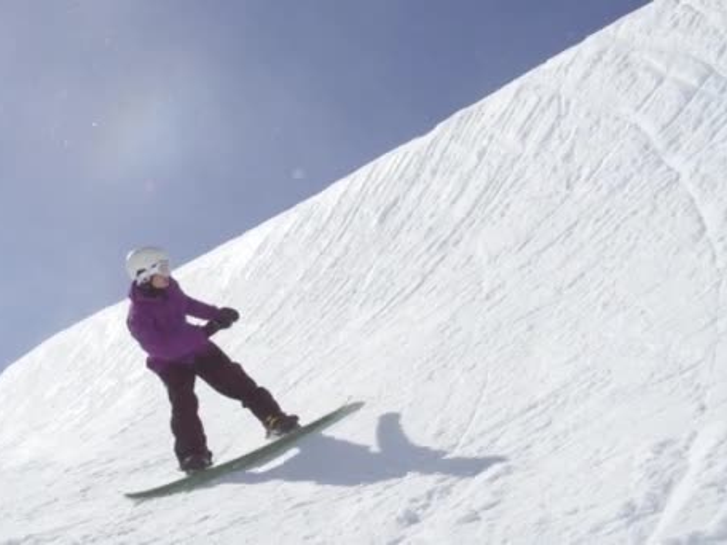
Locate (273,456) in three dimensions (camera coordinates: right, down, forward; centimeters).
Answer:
(-48, 98, 425)

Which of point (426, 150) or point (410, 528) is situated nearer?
point (410, 528)

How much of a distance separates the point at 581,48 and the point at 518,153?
2.03 metres

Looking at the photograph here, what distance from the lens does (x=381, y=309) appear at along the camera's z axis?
21.5 ft

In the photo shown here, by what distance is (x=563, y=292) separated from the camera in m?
4.99

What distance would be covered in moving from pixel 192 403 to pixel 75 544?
1.20m

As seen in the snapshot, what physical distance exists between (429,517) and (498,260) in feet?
11.2

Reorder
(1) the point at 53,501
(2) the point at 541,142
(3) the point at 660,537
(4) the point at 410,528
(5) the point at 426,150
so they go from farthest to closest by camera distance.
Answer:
(5) the point at 426,150
(2) the point at 541,142
(1) the point at 53,501
(4) the point at 410,528
(3) the point at 660,537

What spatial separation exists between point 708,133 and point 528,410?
3.49 metres

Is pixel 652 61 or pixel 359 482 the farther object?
pixel 652 61

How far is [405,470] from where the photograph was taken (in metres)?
3.48

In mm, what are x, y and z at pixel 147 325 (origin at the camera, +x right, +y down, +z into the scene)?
(-1269, 314, 4667)

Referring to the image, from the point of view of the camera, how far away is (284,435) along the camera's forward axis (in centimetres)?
441

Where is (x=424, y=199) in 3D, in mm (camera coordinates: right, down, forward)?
(628, -745, 8309)

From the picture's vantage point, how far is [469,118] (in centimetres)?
933

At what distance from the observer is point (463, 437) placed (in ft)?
12.0

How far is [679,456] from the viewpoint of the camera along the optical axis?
2740 mm

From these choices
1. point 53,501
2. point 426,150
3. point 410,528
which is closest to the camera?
point 410,528

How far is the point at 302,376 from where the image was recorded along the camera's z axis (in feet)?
19.6

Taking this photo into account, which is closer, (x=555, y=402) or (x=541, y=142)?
(x=555, y=402)

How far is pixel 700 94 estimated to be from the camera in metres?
6.72

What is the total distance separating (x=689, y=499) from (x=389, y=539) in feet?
3.23

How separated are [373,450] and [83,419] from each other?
4.08 m
